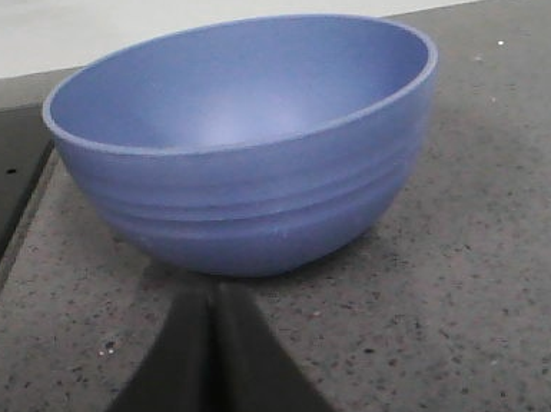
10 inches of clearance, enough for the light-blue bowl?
yes
